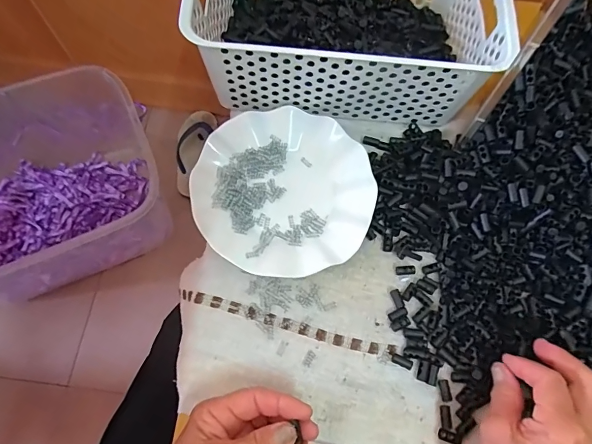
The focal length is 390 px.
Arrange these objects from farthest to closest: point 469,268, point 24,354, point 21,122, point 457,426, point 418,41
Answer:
1. point 21,122
2. point 24,354
3. point 418,41
4. point 469,268
5. point 457,426

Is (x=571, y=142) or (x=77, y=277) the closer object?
(x=571, y=142)

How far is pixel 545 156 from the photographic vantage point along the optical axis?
1.214 ft

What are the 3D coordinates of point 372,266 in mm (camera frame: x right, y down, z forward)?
(77, 45, 392)

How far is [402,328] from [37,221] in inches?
31.29

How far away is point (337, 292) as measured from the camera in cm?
38.3

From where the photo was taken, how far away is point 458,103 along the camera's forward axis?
0.402 meters

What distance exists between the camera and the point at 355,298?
38.2 cm

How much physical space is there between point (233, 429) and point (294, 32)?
36.9 centimetres

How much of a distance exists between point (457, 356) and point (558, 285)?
12.2cm

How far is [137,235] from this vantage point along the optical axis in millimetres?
853

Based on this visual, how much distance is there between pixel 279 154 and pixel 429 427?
301 mm

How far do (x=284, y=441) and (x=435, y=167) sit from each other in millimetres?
287

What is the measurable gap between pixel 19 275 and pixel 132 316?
233 millimetres

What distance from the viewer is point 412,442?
0.340 metres

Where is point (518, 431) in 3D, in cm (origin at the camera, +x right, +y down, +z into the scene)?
(16.4, 15.5, 28.5)

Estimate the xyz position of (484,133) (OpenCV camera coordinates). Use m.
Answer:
(0.183, -0.086, 0.376)

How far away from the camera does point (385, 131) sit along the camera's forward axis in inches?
17.34

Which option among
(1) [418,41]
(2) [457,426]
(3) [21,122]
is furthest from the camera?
(3) [21,122]

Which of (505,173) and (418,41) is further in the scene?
(418,41)

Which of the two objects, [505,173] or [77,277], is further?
[77,277]

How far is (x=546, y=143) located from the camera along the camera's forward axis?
14.25 inches

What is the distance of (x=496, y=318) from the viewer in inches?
14.41
